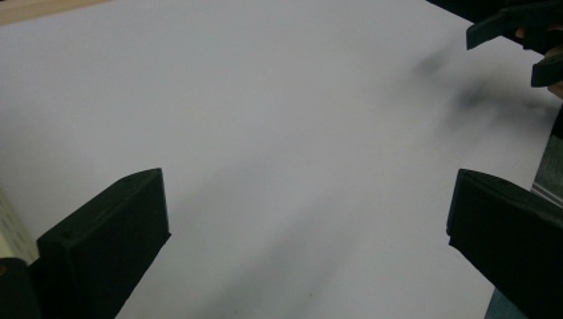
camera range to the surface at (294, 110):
0.300 m
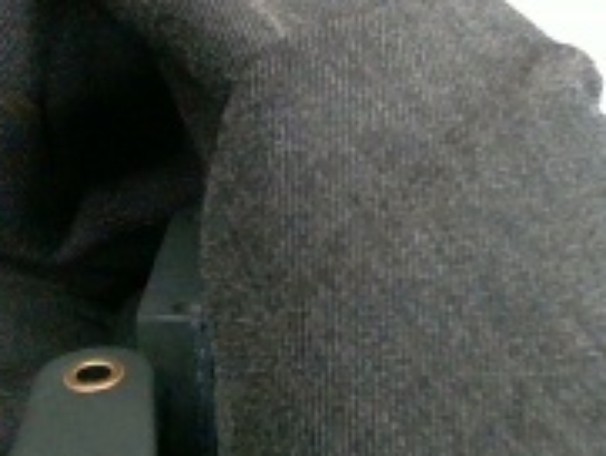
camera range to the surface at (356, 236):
0.068 m
